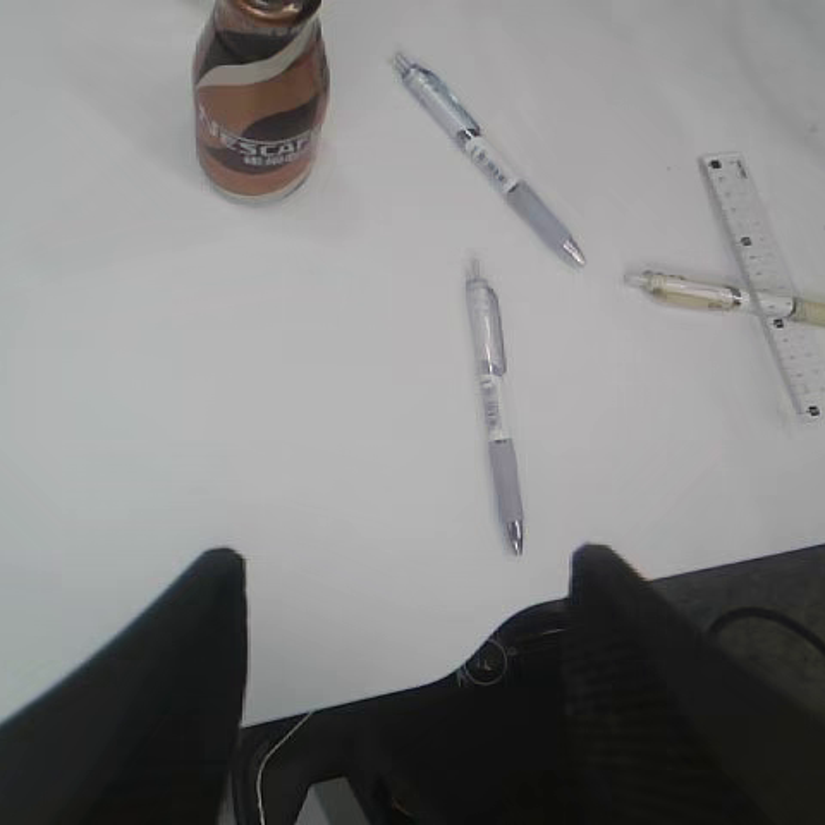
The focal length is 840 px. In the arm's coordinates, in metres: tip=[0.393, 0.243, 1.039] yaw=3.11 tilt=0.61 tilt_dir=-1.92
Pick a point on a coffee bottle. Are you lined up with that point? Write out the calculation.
Coffee bottle: at (260, 64)
Where the gripper would land, going straight down: (270, 572)
Gap right in the picture ≈ -0.019 m
Gap up in the picture ≈ 0.187 m
Picture right, in the arm's axes = (cos(yaw), sin(yaw)) = (cos(3.11), sin(3.11)) = (-1.000, 0.032)
Picture up, in the arm's axes = (-sin(yaw), cos(yaw)) = (-0.032, -1.000)
Move = gap right * picture right + gap up * picture up = -0.019 * (-1.000, 0.032) + 0.187 * (-0.032, -1.000) = (0.013, -0.188) m
New position = tip + move = (0.393, 0.243) + (0.013, -0.188) = (0.406, 0.055) m
Distance to move = sqrt(0.013^2 + (-0.188)^2) = 0.188 m
Lined up (within 0.02 m)? 0.188 >= 0.02, so no
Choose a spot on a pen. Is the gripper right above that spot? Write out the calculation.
Pen: at (423, 85)
Where the gripper would land, going straight down: (270, 572)
Gap right in the picture ≈ 0.070 m
Gap up in the picture ≈ 0.252 m
Picture right, in the arm's axes = (cos(yaw), sin(yaw)) = (cos(3.11), sin(3.11)) = (-1.000, 0.032)
Picture up, in the arm's axes = (-sin(yaw), cos(yaw)) = (-0.032, -1.000)
Move = gap right * picture right + gap up * picture up = 0.070 * (-1.000, 0.032) + 0.252 * (-0.032, -1.000) = (-0.078, -0.250) m
New position = tip + move = (0.393, 0.243) + (-0.078, -0.250) = (0.315, -0.007) m
Distance to move = sqrt((-0.078)^2 + (-0.250)^2) = 0.262 m
Lined up (within 0.02 m)? 0.262 >= 0.02, so no
